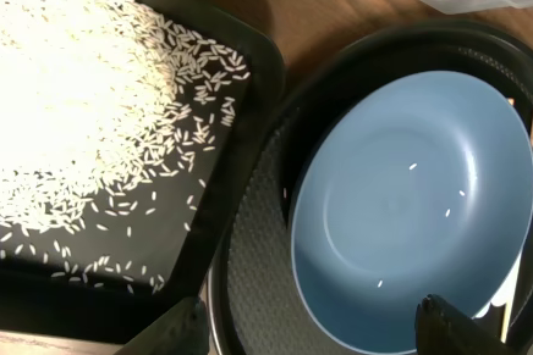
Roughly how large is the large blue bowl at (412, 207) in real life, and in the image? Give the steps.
Real size ~ 20.5 cm
Edges: (330, 335), (494, 89)
Apparent size = sqrt((494 - 330)**2 + (335 - 89)**2) = 296 px
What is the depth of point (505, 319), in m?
0.395
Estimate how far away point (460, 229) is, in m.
0.333
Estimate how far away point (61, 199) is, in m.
0.222
